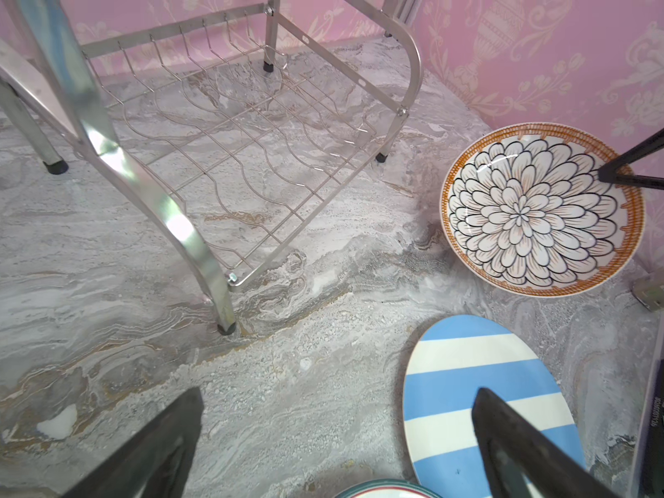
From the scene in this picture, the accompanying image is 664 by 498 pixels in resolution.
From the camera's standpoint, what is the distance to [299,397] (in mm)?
249

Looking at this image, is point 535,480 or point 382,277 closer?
point 535,480

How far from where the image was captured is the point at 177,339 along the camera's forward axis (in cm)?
24.4

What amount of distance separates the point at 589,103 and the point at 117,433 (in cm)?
77.8

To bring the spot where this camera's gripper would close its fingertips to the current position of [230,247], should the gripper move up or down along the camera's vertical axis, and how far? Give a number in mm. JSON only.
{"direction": "up", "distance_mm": 51}

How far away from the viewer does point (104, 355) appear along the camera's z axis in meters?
0.23

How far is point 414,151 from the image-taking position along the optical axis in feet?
1.51

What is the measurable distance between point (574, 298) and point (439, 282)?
0.23m

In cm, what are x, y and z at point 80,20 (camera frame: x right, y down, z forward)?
(-28.6, -24.4, 31.9)

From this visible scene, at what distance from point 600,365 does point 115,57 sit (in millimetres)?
731

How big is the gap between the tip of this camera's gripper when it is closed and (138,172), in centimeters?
13.5

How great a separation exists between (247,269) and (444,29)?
2.171 feet

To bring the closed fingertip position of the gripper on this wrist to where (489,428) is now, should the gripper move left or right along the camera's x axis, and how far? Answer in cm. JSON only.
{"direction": "right", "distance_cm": 4.8}

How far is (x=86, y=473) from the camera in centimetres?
19.4

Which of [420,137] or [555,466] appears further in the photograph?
[420,137]

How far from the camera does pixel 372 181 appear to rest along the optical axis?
15.77 inches

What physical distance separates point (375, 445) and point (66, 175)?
384 millimetres

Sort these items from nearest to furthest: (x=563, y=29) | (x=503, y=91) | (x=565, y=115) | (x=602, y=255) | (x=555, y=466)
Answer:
(x=555, y=466), (x=602, y=255), (x=563, y=29), (x=565, y=115), (x=503, y=91)

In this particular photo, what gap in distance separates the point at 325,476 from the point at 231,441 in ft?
0.26

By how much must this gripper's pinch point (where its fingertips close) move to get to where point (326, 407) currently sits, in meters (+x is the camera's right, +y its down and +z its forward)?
(-0.005, 0.083, 0.157)

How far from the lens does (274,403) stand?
0.24m

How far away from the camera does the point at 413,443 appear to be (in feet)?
0.82

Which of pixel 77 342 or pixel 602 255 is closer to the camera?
pixel 77 342

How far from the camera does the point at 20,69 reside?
0.476 feet

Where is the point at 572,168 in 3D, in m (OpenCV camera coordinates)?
(0.292, -0.092, 0.332)

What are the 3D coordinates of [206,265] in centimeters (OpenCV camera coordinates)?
(-6.9, 0.8, 15.6)

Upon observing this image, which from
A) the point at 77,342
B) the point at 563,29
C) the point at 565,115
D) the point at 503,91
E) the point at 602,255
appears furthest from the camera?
the point at 503,91
